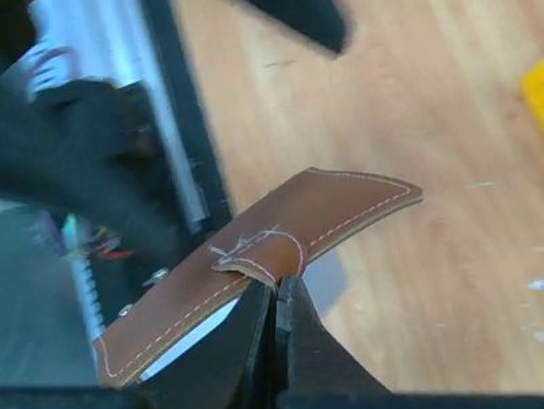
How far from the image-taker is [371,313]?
1.599ft

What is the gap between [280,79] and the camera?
551mm

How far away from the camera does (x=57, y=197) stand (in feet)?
0.503

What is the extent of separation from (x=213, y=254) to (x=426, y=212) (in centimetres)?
35.1

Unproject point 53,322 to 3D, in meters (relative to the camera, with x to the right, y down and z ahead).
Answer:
(-0.202, 0.110, 0.553)

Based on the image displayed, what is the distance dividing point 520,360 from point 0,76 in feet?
1.448

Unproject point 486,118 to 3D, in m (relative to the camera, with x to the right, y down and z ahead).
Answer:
(0.187, -0.074, 0.499)

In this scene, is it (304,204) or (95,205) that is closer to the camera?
(95,205)

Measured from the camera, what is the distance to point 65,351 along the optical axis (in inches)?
21.40

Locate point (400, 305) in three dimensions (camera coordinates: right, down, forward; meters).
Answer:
(0.109, 0.084, 0.483)

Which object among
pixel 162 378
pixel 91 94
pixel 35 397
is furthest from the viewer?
pixel 91 94

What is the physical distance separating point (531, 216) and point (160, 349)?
1.347 feet

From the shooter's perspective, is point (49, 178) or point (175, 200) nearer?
point (49, 178)

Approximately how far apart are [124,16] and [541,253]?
1.512 ft

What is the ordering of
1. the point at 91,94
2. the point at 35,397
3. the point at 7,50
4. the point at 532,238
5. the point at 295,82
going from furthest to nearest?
the point at 295,82
the point at 532,238
the point at 91,94
the point at 7,50
the point at 35,397

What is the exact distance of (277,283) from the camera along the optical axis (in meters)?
0.136

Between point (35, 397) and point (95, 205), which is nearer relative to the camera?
point (35, 397)

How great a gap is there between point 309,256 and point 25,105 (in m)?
0.078

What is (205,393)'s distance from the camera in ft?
0.247

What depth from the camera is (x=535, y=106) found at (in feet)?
1.517

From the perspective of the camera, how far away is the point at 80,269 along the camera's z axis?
55.5cm

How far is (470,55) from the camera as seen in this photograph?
514mm

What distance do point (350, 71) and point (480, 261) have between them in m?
0.207
